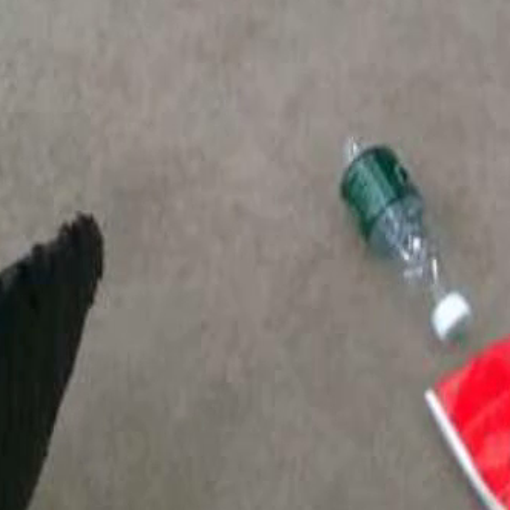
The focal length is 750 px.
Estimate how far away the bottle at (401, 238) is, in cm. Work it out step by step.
Real span ≈ 5.4 cm
Edges: (374, 252), (428, 225)
Apparent span = √((428 - 374)² + (252 - 225)²) = 60 px
Distance from the camera = focal length × real span / apparent span = 750 × 5.4 / 60 = 67.5 cm
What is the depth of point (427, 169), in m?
0.773
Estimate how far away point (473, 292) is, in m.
0.685
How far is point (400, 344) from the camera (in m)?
0.647
